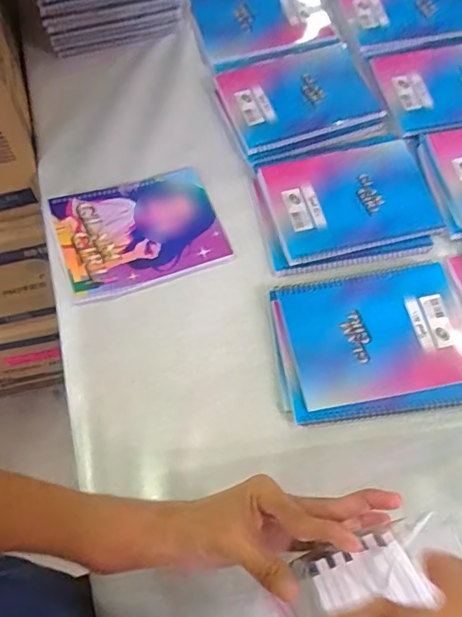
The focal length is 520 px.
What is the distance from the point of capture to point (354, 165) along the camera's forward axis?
28.09 inches

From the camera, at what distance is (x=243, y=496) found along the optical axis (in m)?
0.359

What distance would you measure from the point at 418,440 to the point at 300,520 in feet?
0.847

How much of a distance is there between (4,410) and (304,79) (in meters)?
1.157

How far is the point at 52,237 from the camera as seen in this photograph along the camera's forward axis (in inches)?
25.47

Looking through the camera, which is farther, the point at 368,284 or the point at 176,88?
the point at 176,88

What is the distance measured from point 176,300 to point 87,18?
0.463 meters

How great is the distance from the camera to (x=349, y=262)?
65.5cm

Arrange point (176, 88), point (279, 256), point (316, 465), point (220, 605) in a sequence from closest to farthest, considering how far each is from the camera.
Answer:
point (220, 605), point (316, 465), point (279, 256), point (176, 88)

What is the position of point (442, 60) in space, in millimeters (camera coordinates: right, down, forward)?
(311, -365, 810)

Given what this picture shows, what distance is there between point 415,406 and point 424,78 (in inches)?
19.49

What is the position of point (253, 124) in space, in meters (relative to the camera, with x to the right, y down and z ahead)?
(0.030, -0.255, 0.747)

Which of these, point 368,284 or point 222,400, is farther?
point 368,284

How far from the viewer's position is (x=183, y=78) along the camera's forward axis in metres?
0.809

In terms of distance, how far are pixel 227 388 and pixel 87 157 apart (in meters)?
0.412

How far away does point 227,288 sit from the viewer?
63.6 cm

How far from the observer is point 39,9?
753mm

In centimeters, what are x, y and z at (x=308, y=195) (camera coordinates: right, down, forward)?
(9.9, -14.4, 68.6)

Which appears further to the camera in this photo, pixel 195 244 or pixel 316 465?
pixel 195 244

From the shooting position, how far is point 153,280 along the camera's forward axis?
641 millimetres

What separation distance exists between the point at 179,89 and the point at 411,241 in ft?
1.324

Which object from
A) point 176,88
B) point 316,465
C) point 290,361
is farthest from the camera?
point 176,88

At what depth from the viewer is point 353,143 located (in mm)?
735
